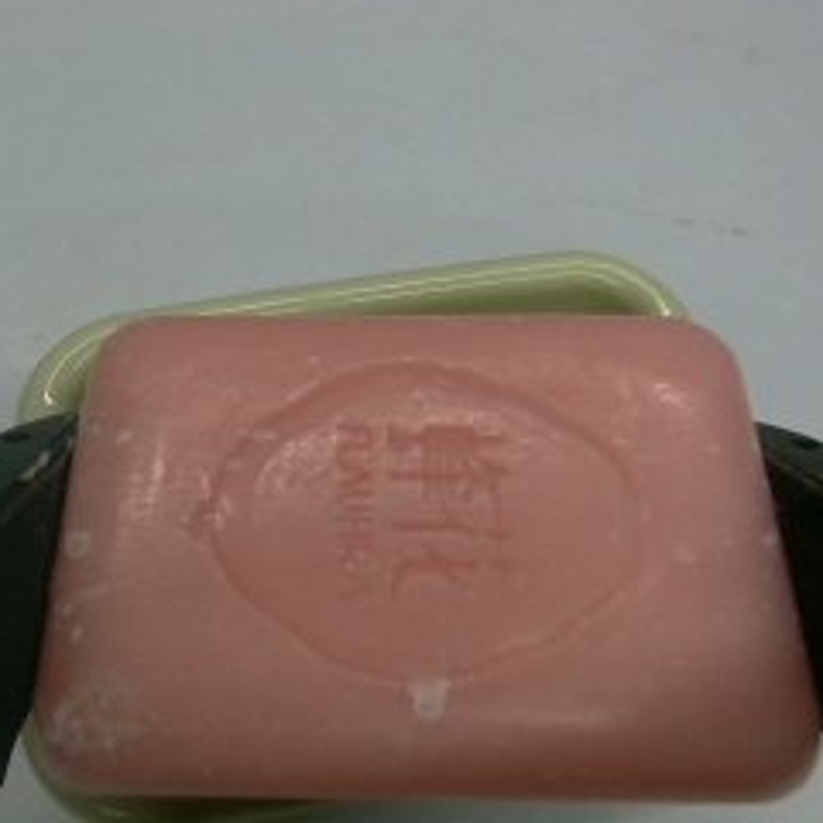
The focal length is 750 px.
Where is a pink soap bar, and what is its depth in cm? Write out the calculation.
Location: (420, 591)
Edge pixels: (60, 557), (780, 557)
Apparent size = 780 − 60 = 720 px
True size ≈ 7.4 cm
Depth = focal length × true size ÷ apparent size = 750 × 7.4 ÷ 720 = 7.7 cm
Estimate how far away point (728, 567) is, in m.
0.074
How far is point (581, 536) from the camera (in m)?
0.074
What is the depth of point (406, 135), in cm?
20.1
